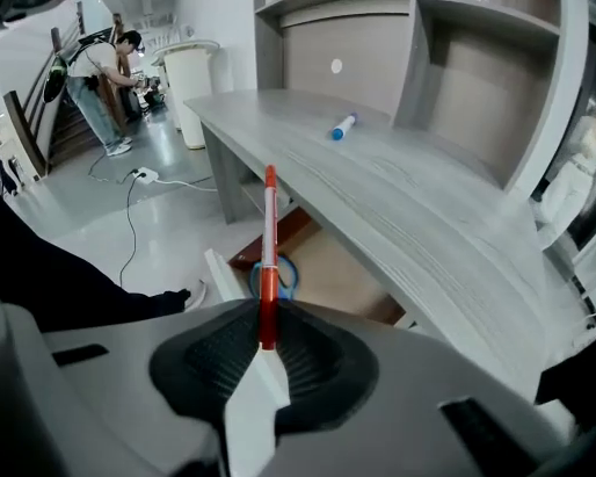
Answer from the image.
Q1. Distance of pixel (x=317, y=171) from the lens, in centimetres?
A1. 15.4 centimetres

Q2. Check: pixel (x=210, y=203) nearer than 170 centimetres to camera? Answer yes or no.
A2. yes

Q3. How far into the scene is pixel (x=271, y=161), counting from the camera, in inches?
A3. 6.3 inches

